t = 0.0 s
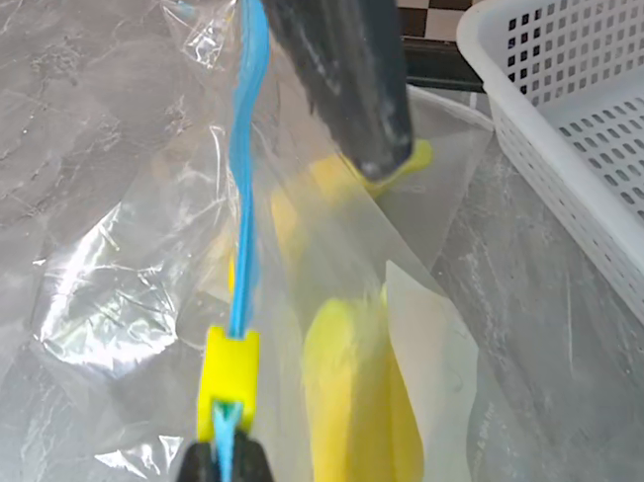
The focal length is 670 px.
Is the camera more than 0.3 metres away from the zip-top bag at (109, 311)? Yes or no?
Yes.

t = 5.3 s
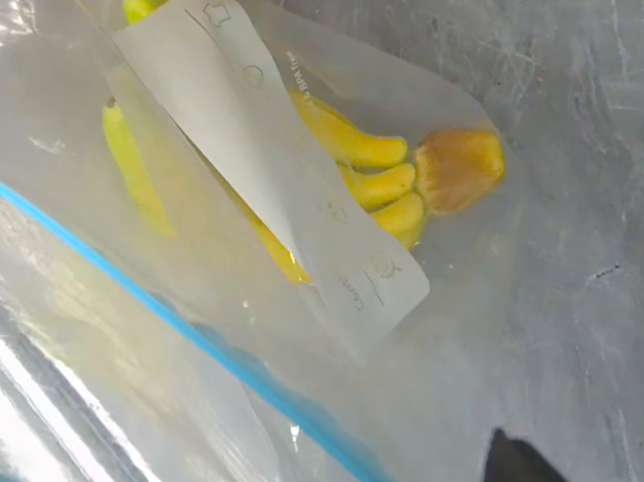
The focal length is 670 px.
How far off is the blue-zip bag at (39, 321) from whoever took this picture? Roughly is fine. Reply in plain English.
The depth is 0.39 metres.

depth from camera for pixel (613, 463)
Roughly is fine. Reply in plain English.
It's 0.38 metres away.

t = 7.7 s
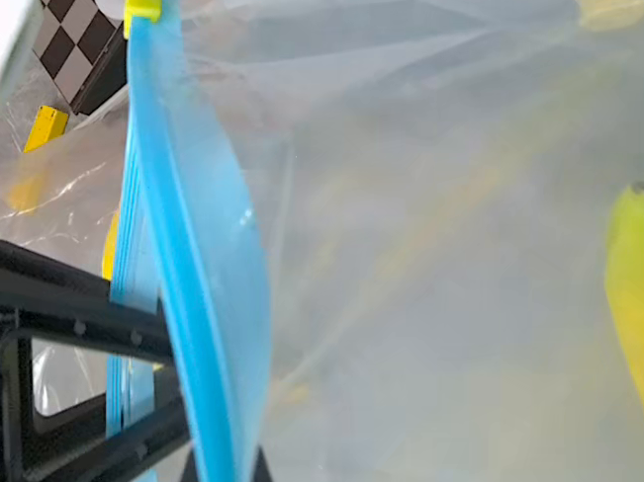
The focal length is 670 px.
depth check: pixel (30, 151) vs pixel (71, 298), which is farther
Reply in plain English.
Pixel (30, 151) lies farther out.

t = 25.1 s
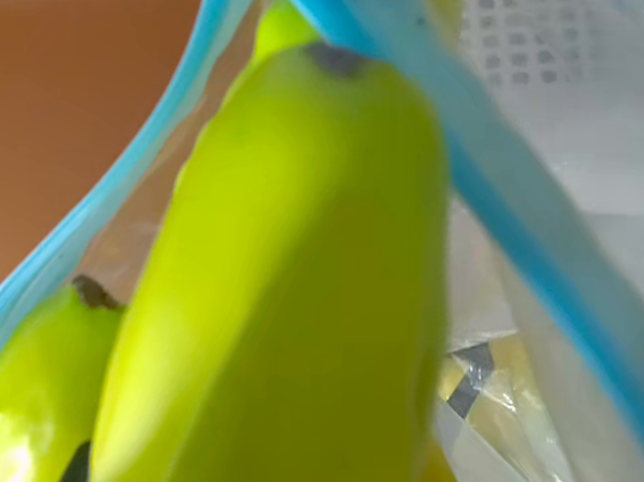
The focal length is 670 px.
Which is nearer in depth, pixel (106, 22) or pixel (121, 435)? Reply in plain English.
Pixel (121, 435) is closest.

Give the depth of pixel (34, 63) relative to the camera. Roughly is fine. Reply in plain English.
0.82 metres, roughly.

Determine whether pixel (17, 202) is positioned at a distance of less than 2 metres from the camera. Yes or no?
Yes.

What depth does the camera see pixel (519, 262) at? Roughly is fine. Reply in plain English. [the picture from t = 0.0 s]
Roughly 0.49 metres from the viewpoint.

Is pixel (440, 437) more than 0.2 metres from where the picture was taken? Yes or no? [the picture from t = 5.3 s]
Yes.

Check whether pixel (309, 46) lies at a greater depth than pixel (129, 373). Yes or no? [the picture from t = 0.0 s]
No.

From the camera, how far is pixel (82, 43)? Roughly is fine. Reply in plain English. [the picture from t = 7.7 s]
0.52 metres, roughly.

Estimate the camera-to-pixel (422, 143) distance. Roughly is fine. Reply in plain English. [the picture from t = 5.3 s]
Somewhere near 0.35 metres.

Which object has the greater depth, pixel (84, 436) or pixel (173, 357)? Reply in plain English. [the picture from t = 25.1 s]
Pixel (84, 436) is farther.

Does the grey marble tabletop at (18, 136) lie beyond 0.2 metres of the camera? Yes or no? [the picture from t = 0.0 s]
Yes.

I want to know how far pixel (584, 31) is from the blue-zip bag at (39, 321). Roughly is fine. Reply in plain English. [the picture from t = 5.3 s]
Around 0.35 metres.

